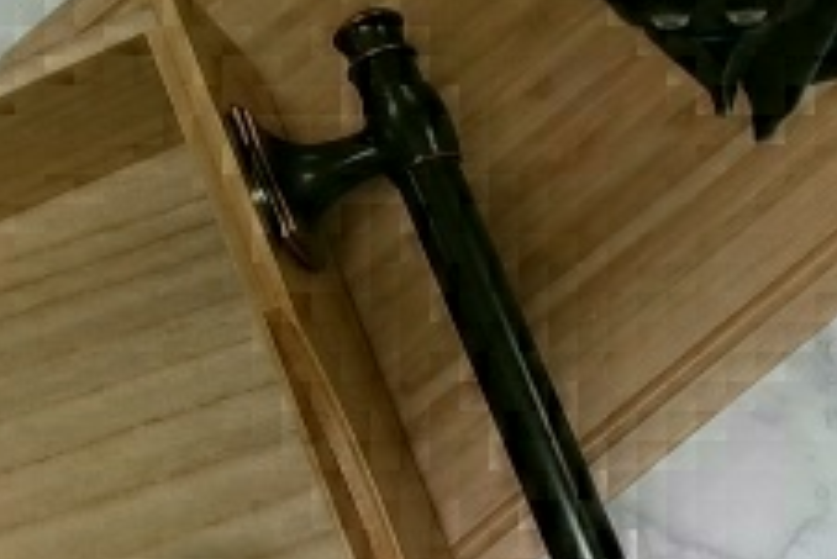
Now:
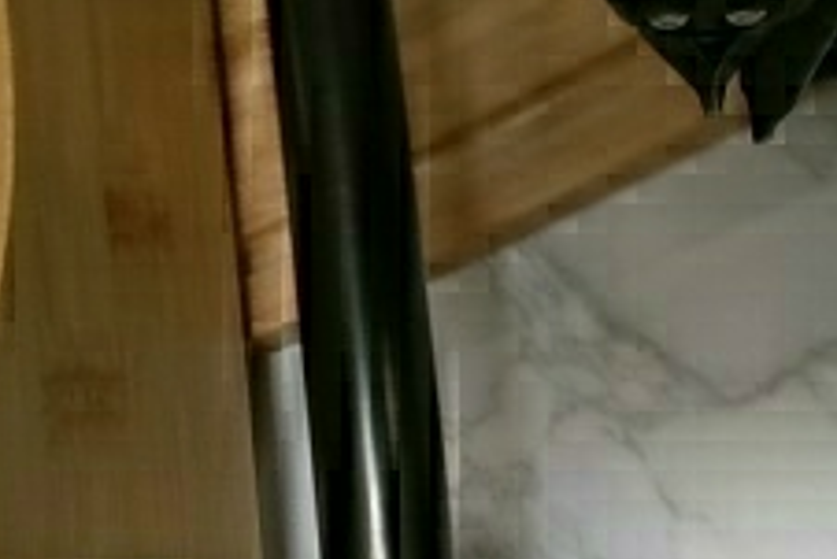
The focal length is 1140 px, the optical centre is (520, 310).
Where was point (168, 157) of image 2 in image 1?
[423, 524]
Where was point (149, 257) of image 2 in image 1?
out of view
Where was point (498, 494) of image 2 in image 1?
out of view
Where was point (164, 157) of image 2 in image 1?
[422, 525]
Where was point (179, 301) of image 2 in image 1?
out of view
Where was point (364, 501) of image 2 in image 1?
out of view
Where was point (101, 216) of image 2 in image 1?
out of view
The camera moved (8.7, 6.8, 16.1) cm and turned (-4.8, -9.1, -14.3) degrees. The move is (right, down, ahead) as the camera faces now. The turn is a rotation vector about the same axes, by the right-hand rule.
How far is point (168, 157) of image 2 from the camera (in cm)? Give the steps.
In image 1: (423, 524)
Lens distortion: small
Without the rotation = (423, 524) rotated by (4.8, 9.1, 14.3) degrees = (565, 419)
Shift in x = 565 - 168 = 397 px
Pixels from centre = 565 - 520 = 45 px
Depth = (focal length * move right - pixels from centre * move ahead) / shift = (1140 * 8.7 - 45 * 16.1) / 397 = (9918 - 724.5) / 397 = 9193.5 / 397 = 23.2 cm
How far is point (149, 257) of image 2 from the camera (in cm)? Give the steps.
In image 1: out of view, so can't triangulate
Estimated depth ≈ 22.0 cm
